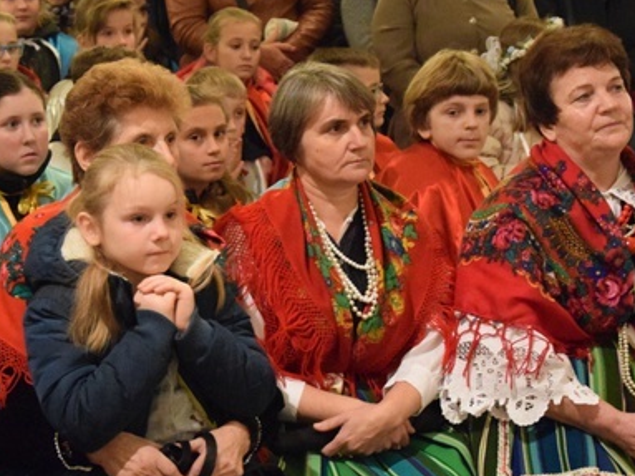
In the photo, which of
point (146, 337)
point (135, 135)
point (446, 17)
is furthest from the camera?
point (446, 17)

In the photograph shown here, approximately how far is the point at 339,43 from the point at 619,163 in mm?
2542

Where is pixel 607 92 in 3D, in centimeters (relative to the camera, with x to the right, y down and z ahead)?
(63, -32, 299)

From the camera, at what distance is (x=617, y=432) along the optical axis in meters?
2.87

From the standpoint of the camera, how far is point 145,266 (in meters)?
2.50

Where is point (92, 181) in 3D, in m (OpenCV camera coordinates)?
(-0.42, -0.11, 2.51)

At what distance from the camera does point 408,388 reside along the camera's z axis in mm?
2903

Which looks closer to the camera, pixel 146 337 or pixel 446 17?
pixel 146 337

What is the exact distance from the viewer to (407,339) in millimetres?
3024

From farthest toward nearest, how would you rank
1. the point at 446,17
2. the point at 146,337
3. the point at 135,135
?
the point at 446,17 > the point at 135,135 > the point at 146,337

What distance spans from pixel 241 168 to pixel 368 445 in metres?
1.61

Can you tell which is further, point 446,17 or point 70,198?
point 446,17

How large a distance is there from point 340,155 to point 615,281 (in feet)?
2.11

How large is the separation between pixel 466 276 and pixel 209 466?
77 cm

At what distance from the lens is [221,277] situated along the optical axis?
2627mm

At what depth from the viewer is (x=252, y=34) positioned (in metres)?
4.66

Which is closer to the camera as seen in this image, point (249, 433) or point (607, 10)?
point (249, 433)

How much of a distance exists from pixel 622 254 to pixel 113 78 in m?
1.14

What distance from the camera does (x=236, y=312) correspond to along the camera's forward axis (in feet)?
8.80

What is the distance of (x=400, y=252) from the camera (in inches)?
119

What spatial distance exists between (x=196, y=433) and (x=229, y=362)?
21 centimetres

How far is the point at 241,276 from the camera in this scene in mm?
2941

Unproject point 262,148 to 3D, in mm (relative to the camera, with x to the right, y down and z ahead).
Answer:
(-182, -297, 4477)
